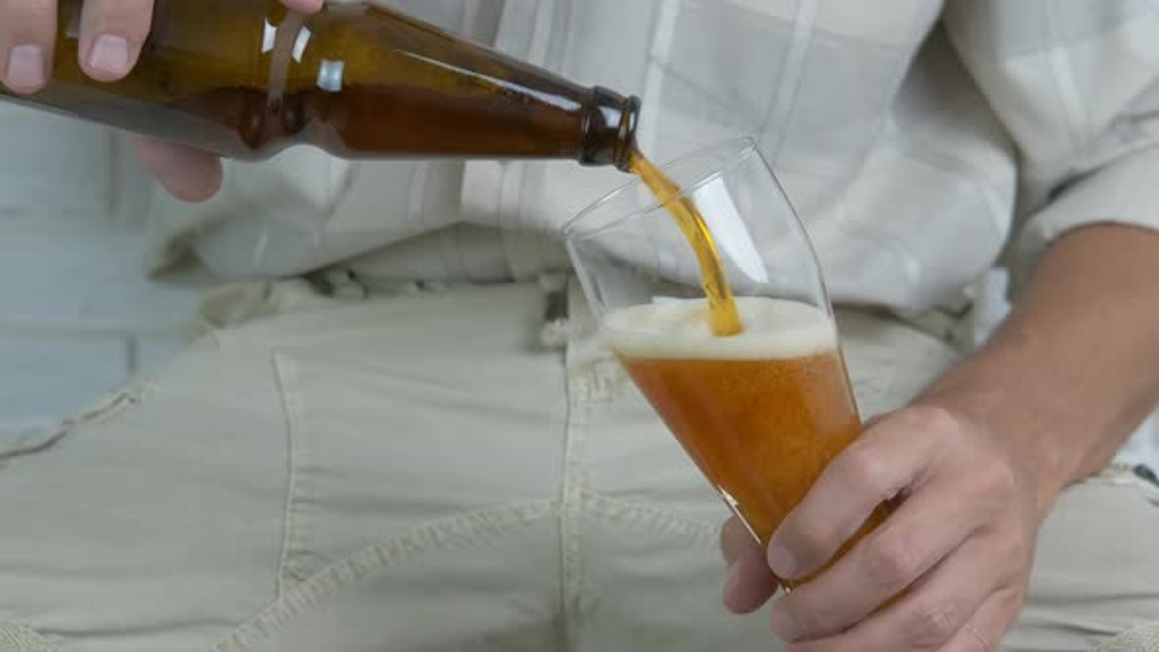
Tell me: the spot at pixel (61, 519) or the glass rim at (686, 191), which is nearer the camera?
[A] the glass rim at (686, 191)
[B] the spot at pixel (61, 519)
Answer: A
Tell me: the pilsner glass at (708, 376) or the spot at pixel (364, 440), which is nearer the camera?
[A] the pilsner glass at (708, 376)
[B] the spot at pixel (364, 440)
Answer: A
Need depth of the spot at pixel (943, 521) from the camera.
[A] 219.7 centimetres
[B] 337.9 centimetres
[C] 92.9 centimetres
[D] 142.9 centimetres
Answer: C
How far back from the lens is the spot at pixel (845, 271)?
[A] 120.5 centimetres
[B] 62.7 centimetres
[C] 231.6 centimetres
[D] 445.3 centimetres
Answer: A
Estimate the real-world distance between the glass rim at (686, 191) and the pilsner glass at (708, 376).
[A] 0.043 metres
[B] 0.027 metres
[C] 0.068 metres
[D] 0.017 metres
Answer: C
